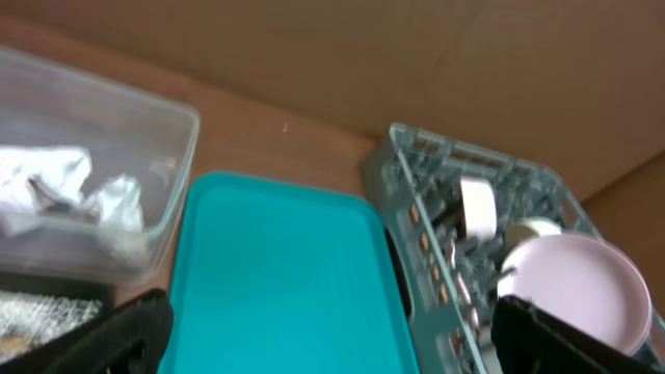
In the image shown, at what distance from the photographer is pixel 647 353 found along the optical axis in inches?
23.42

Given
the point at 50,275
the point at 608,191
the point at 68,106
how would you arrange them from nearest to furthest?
the point at 50,275 → the point at 68,106 → the point at 608,191

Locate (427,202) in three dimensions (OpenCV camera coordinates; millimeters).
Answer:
(172, 26, 619)

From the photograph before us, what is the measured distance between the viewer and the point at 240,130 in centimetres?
57.9

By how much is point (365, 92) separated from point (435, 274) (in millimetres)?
377

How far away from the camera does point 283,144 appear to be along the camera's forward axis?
605mm

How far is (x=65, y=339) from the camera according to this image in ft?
0.211

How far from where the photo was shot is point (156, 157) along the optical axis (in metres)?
0.462

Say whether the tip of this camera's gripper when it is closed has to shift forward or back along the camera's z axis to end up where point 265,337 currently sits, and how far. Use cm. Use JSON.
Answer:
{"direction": "forward", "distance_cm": 29.2}

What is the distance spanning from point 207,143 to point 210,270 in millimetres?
215

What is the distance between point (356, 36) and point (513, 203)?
52.7 centimetres

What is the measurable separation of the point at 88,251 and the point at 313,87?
0.449 m

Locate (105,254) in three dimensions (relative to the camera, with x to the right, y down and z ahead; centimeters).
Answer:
(-23.8, 6.9, 34.9)

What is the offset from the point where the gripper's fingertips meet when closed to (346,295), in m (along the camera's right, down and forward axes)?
(0.019, 0.115, 0.371)

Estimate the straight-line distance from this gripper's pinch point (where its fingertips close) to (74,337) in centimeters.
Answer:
5.8

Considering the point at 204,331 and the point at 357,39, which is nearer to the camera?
the point at 204,331

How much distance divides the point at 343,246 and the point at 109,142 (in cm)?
35.4

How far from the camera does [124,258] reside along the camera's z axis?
13.42 inches

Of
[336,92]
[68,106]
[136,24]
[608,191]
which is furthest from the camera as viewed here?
[608,191]

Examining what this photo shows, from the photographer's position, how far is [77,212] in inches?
14.78

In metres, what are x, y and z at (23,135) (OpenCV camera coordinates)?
(-0.374, -0.063, 0.402)

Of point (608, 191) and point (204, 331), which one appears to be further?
point (608, 191)

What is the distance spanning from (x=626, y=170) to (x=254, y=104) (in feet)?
3.200

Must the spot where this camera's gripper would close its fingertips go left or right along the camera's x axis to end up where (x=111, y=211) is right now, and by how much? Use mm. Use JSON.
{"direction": "left", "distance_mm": 217}

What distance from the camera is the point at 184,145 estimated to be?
45.4cm

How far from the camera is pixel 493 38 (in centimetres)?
59.5
